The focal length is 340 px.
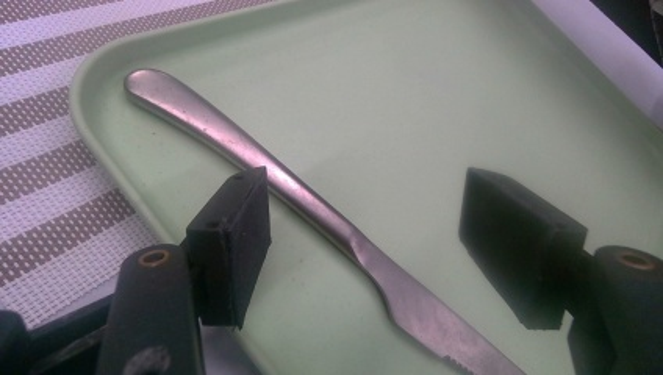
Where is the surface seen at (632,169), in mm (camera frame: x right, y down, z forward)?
(246, -14, 273)

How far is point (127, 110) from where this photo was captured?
129 mm

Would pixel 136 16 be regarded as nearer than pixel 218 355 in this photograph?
No

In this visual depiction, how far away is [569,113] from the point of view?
10.80 inches

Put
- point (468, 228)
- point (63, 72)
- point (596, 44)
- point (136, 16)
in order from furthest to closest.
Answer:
point (596, 44) → point (136, 16) → point (63, 72) → point (468, 228)

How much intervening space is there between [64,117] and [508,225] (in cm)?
15.0

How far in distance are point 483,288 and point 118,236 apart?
0.153 metres

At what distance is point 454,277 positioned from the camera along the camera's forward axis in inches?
6.02

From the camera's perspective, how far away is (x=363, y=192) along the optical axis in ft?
0.505

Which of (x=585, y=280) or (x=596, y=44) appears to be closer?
(x=585, y=280)

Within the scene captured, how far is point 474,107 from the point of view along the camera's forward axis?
0.221 metres

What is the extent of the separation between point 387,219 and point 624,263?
0.095 meters

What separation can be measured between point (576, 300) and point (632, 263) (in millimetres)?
12

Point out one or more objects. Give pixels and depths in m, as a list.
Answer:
- knife [313,211]: 0.136 m
- tray [437,94]: 0.210 m

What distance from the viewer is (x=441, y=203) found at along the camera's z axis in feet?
0.559

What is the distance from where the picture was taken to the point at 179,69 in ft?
0.477

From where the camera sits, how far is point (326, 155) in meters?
0.155

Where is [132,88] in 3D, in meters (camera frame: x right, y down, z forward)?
(-0.076, -0.038, 0.130)
